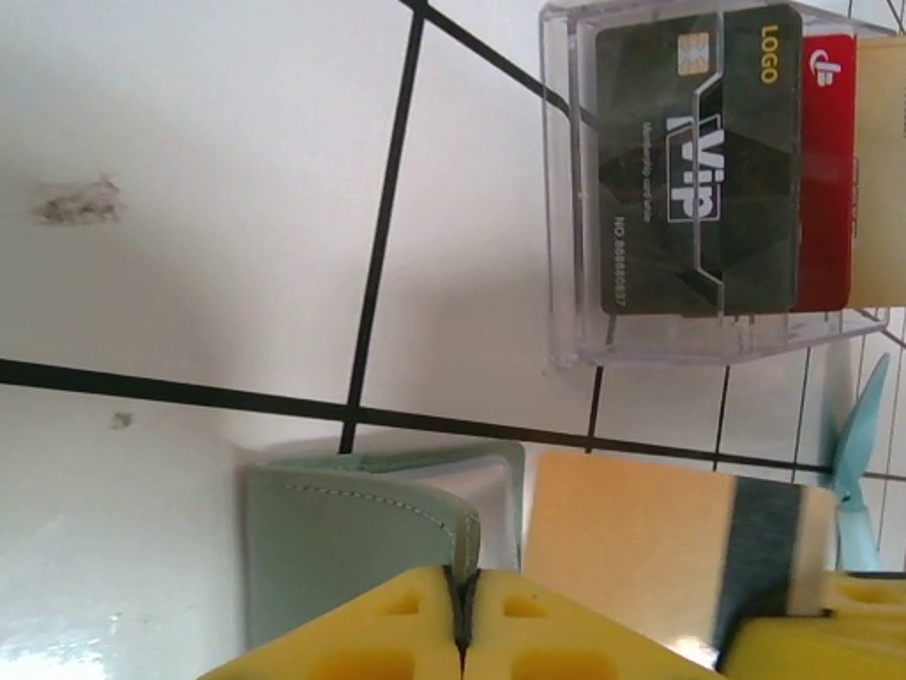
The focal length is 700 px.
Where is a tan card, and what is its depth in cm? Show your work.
Pixel: (633, 525)
Endpoints: (527, 539), (819, 585)
Span in pixels = sqrt((819 - 527)^2 + (585 - 539)^2) = 296 px
Real span: about 5.2 cm
Distance from the camera = focal length * real span / span in pixels = 700 * 5.2 / 296 = 12.3 cm
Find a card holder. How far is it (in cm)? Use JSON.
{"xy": [355, 534], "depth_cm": 12.5}
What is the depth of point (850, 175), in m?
0.22
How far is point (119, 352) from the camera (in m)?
0.12
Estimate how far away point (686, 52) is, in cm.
19.8
